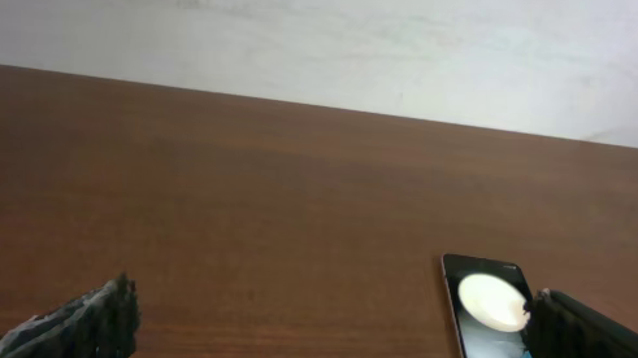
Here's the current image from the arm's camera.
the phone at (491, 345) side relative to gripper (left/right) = right
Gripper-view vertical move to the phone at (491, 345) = down
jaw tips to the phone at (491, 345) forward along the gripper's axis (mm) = 138
